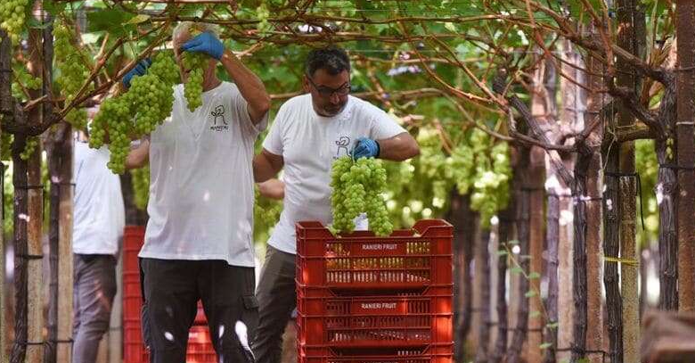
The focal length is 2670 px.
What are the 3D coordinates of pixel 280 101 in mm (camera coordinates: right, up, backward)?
(-553, 660, -21966)

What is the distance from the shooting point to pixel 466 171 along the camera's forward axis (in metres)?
22.8

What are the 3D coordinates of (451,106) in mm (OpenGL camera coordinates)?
(921, 664, -23706)

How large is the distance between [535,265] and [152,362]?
787 centimetres

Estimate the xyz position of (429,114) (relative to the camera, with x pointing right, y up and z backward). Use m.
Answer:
(0.76, 0.61, -24.50)

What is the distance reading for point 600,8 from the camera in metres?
12.0

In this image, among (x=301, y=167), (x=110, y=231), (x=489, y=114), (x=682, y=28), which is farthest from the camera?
(x=489, y=114)

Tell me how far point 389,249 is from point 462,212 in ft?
54.9

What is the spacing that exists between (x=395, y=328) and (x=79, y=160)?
6.77 m

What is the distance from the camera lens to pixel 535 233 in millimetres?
20334

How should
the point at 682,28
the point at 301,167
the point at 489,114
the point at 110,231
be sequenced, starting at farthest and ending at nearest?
1. the point at 489,114
2. the point at 110,231
3. the point at 301,167
4. the point at 682,28

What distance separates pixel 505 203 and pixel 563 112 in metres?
6.14

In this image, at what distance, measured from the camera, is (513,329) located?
21.8m

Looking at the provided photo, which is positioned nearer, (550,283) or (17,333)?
(17,333)

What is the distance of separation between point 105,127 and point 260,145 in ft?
41.8

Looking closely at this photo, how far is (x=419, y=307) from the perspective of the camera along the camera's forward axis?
456 inches

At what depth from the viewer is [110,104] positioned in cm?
1113

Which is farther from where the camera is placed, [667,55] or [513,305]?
[513,305]

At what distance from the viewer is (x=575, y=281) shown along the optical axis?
560 inches

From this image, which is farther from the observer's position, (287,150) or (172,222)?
(287,150)

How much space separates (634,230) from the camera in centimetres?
1238

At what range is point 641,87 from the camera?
13567 millimetres

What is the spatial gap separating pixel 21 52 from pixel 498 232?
10.3m
